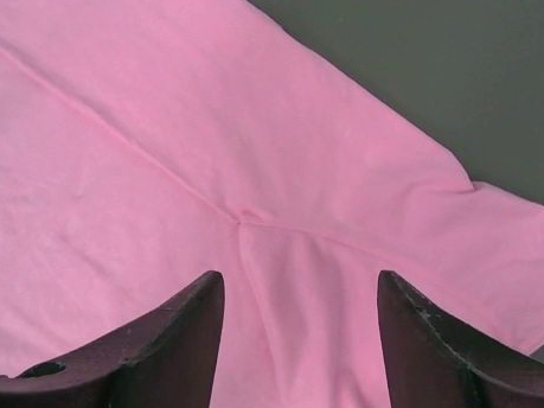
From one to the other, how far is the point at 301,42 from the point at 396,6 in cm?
7.2

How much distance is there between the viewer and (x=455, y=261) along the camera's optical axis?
0.305 m

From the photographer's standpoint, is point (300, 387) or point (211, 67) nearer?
point (300, 387)

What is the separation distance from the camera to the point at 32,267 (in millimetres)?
325

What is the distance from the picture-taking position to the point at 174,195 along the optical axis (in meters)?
0.319

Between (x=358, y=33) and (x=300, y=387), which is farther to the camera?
(x=358, y=33)

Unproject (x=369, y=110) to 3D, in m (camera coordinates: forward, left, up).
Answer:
(0.320, -0.068, 0.065)

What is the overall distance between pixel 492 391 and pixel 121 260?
0.292 m

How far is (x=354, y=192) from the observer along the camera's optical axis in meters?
0.314

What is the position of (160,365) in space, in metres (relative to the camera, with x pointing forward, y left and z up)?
(0.085, 0.020, -0.029)

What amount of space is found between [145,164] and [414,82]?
0.194m

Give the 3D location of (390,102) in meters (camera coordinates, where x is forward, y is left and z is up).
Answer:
(0.320, -0.083, 0.071)

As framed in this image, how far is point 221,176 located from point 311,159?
0.062 meters

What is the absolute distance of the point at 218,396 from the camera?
0.306m

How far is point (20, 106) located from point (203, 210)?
0.481 ft

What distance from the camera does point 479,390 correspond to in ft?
0.205

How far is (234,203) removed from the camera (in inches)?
12.42

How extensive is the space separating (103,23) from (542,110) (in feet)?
1.029

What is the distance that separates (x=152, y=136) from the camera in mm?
324

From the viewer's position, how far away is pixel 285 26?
0.331 metres
